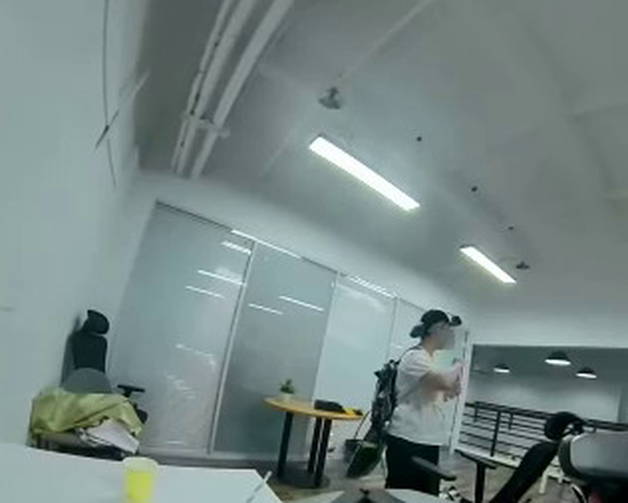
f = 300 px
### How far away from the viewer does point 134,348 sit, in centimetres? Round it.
236

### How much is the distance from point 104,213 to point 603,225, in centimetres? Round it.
537

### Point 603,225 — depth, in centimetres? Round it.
304

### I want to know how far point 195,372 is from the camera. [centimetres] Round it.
254

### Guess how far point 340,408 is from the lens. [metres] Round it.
2.39

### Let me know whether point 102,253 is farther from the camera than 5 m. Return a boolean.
False

